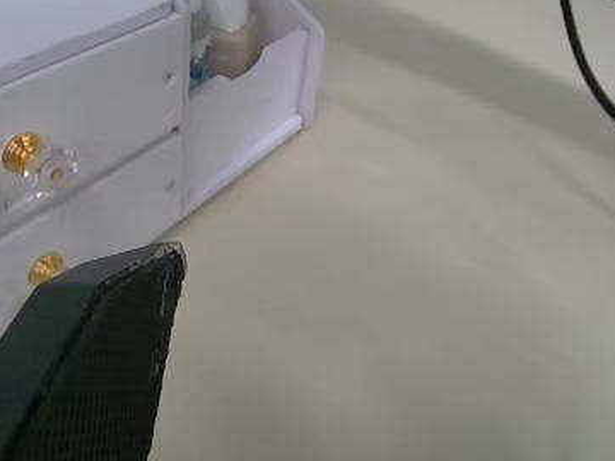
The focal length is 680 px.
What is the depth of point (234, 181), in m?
0.386
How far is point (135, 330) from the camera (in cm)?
8.1
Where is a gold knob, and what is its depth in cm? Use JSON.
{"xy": [24, 147], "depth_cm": 21.3}
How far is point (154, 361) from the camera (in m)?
0.087
